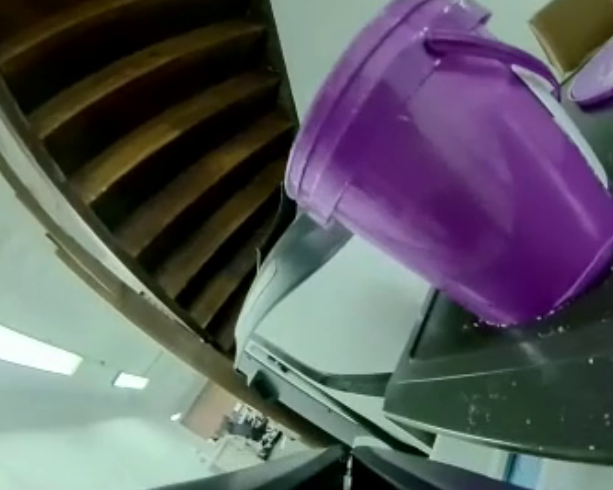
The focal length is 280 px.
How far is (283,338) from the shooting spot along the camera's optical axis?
54.2 centimetres

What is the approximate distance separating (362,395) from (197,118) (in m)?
1.240

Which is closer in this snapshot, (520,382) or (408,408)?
(520,382)

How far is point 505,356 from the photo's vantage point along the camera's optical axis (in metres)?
0.130

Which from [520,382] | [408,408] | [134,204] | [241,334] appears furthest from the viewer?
[134,204]

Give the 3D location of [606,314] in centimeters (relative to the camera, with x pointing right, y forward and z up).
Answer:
(14.2, 8.4, -2.4)

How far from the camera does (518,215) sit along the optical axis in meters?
0.110

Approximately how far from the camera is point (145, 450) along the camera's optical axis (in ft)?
8.332

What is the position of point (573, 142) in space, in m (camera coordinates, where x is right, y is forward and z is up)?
(0.119, 0.095, 0.057)

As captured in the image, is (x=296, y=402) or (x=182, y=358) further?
(x=182, y=358)

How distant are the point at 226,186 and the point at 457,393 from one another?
4.833 ft

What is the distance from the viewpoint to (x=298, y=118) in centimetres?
163.6

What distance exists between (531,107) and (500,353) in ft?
0.452

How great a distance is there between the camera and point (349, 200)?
0.147 meters

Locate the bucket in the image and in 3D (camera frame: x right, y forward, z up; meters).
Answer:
(459,189), at (0.067, 0.115, 0.027)

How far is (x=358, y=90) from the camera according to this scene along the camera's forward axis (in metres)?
0.110

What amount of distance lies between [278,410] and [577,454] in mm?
1514

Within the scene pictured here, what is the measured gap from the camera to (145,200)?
3.883 ft
